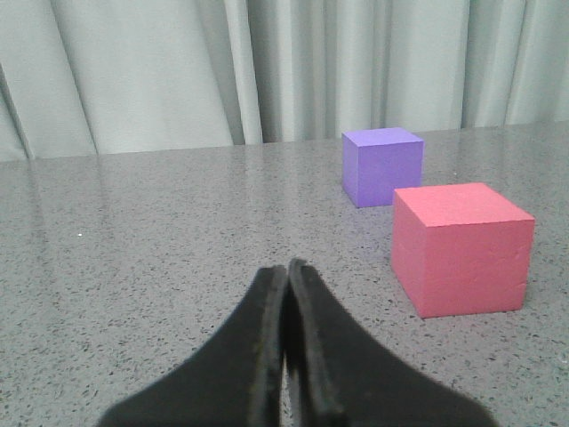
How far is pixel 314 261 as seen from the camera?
32.2 centimetres

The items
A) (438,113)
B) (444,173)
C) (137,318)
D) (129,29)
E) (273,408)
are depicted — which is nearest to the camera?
(273,408)

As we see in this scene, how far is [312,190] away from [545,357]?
0.890 ft

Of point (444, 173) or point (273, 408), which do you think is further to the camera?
point (444, 173)

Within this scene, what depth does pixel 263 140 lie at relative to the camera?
68.7 centimetres

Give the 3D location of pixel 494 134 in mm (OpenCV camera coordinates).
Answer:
(300, -84, 629)

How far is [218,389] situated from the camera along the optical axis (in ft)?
0.207

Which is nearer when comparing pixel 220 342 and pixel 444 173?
pixel 220 342

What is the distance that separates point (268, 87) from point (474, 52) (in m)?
0.312

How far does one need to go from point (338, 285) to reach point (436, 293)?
0.217 ft

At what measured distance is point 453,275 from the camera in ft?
0.803

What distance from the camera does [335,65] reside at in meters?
0.658

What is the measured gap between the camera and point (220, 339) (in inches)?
3.14

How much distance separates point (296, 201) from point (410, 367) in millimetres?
364

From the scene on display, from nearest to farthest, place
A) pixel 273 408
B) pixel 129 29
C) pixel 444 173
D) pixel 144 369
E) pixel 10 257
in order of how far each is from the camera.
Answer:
pixel 273 408, pixel 144 369, pixel 10 257, pixel 444 173, pixel 129 29

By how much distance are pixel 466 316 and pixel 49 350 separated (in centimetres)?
23.7

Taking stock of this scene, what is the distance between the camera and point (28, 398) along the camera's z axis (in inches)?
8.40

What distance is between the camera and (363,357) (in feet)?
0.239

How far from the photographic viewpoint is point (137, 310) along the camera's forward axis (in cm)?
27.6

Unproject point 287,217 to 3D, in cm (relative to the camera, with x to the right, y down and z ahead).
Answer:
(0.2, 2.2, 39.8)

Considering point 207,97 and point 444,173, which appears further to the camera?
point 207,97

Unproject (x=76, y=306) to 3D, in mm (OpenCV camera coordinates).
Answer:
(-135, 73, 285)

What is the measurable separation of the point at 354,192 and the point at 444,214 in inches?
6.74
